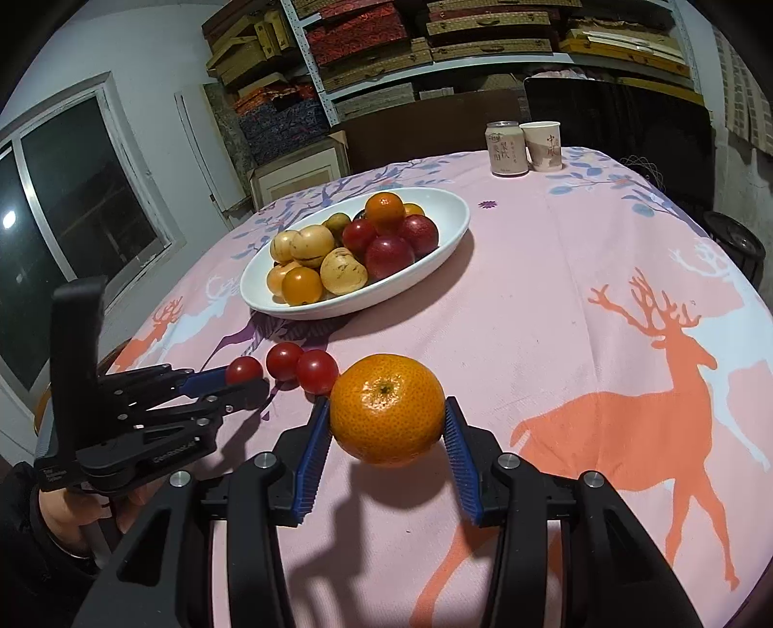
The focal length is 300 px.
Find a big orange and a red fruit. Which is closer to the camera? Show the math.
Big orange: pixel (387, 402), depth ≈ 10.3 cm
Red fruit: pixel (390, 253), depth ≈ 23.2 cm
Depths: 10.3 < 23.2
Closer: big orange
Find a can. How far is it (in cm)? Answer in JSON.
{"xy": [506, 142], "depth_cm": 37.3}
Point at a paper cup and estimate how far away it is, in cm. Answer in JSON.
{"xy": [543, 136], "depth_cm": 35.1}
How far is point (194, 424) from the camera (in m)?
0.13
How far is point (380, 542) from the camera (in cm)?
11.6
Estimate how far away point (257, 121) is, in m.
1.31
